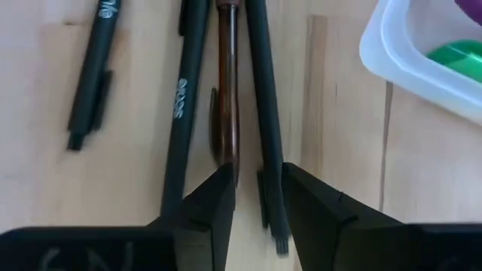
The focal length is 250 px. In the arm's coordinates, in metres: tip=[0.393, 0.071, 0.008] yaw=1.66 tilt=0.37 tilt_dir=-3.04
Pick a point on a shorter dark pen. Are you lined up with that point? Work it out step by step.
Shorter dark pen: at (92, 68)
Spot straight below the gripper: (262, 173)
Error right in the image ≈ -0.081 m
Error up in the image ≈ 0.050 m
Image right, in the arm's axes = (cos(yaw), sin(yaw)) = (cos(1.66), sin(1.66)) = (-0.089, 0.996)
Image up, in the arm's axes = (-sin(yaw), cos(yaw)) = (-0.996, -0.089)
Move = error right · image right + error up · image up = -0.081 · (-0.089, 0.996) + 0.050 · (-0.996, -0.089) = (-0.043, -0.085) m
New position = tip + move = (0.393, 0.071) + (-0.043, -0.085) = (0.350, -0.014) m
Distance to move = √((-0.043)² + (-0.085)²) = 0.095 m
Lined up (within 0.02 m)? 0.095 ≥ 0.02, so no
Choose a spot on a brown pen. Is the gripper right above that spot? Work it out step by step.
Brown pen: at (228, 83)
Spot straight below the gripper: (262, 173)
Error right in the image ≈ -0.016 m
Error up in the image ≈ 0.045 m
Image right, in the arm's axes = (cos(yaw), sin(yaw)) = (cos(1.66), sin(1.66)) = (-0.089, 0.996)
Image up, in the arm's axes = (-sin(yaw), cos(yaw)) = (-0.996, -0.089)
Move = error right · image right + error up · image up = -0.016 · (-0.089, 0.996) + 0.045 · (-0.996, -0.089) = (-0.043, -0.020) m
New position = tip + move = (0.393, 0.071) + (-0.043, -0.020) = (0.350, 0.051) m
Distance to move = √((-0.043)² + (-0.020)²) = 0.047 m
Lined up (within 0.02 m)? 0.047 ≥ 0.02, so no
